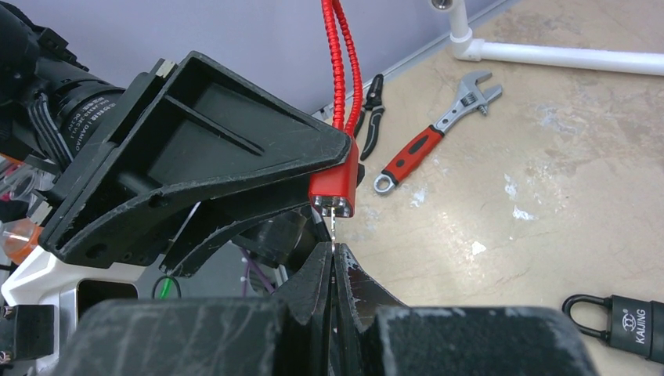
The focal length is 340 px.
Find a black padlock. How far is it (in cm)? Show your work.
Pixel: (633, 334)
Endpoints: (611, 346), (618, 296)
Size in pixels = √((618 − 611)² + (346 − 296)²) = 50 px
True size ≈ 4.9 cm
Distance from the camera = focal length × true size / size in pixels = 340 × 4.9 / 50 = 33.3 cm
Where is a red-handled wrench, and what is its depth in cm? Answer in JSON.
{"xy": [471, 101], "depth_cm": 51.5}
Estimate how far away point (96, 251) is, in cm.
13.9
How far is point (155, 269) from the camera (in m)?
0.635
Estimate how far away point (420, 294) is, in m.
0.444
